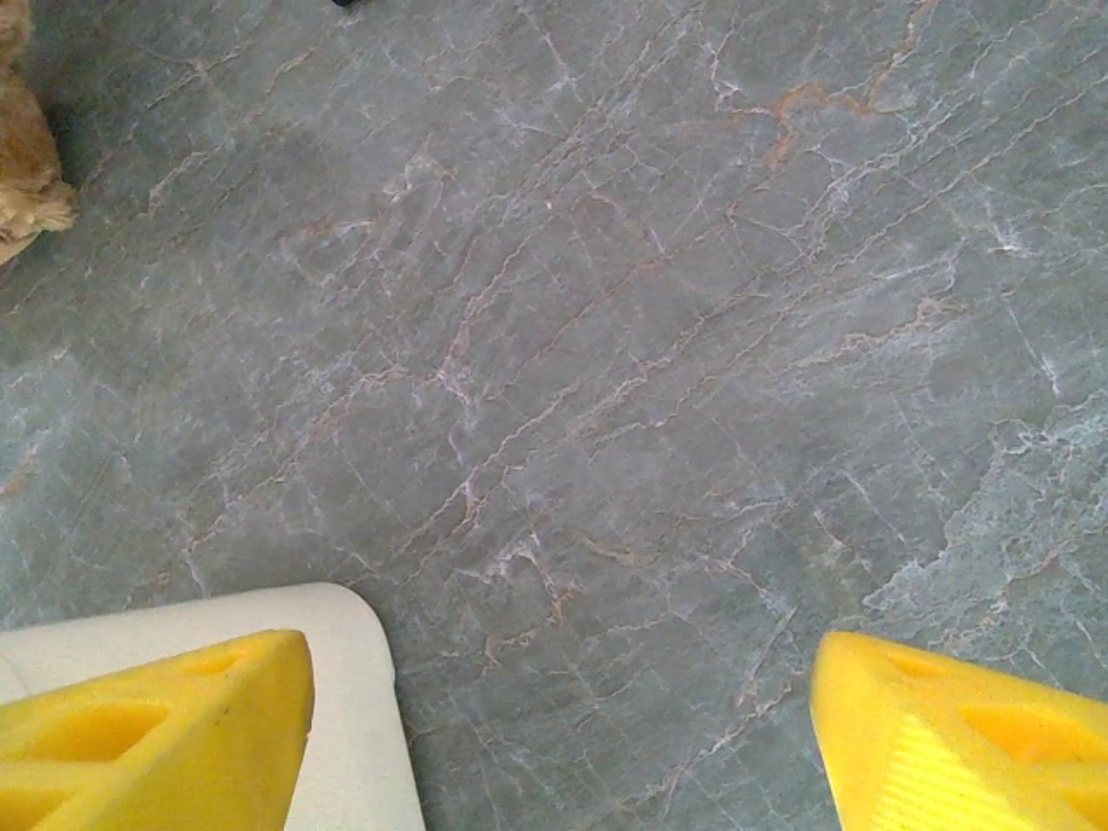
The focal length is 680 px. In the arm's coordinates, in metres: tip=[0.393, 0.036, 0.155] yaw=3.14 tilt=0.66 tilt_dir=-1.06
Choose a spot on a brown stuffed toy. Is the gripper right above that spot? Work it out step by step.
Brown stuffed toy: pixel (37, 199)
Going straight down, the gripper lands at: (713, 560)
Gap right in the image ≈ -0.301 m
Gap up in the image ≈ 0.159 m
Image right, in the arm's axes = (cos(yaw), sin(yaw)) = (cos(3.14), sin(3.14)) = (-1.000, 0.002)
Image up, in the arm's axes = (-sin(yaw), cos(yaw)) = (-0.002, -1.000)
Move = gap right · image right + gap up · image up = -0.301 · (-1.000, 0.002) + 0.159 · (-0.002, -1.000) = (0.301, -0.160) m
Target = tip + move = (0.393, 0.036) + (0.301, -0.160) = (0.694, -0.124) m
Distance to move = √(0.301² + (-0.160)²) = 0.341 m
Lined up (within 0.02 m)? 0.341 ≥ 0.02, so no
